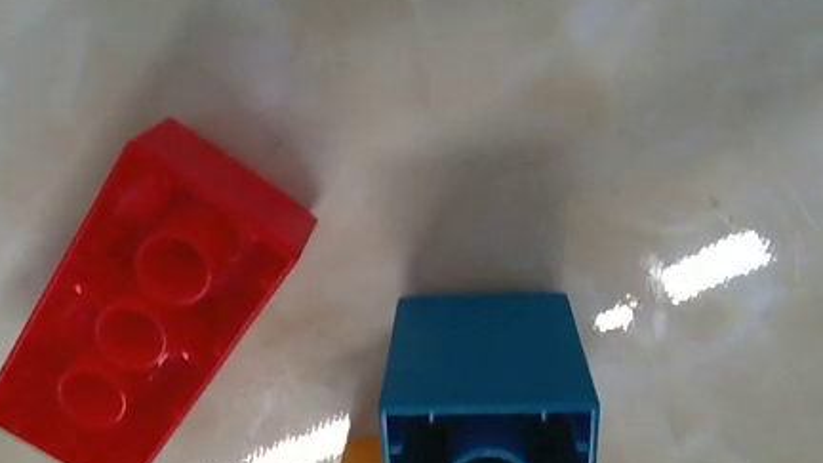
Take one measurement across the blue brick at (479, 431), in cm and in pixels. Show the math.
True size ≈ 3.1 cm
Endpoints: (381, 431), (597, 431)
Size in pixels = 597 − 381 = 216 px
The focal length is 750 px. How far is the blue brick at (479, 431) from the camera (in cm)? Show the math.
Depth = focal length × true size ÷ size in pixels = 750 × 3.1 ÷ 216 = 10.8 cm
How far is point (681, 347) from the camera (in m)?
0.148
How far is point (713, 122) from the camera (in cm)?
12.9
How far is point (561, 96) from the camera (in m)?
0.129
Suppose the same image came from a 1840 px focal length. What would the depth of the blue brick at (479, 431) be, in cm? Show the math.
Depth = focal length × true size ÷ size in pixels = 1840 × 3.1 ÷ 216 = 26.4 cm
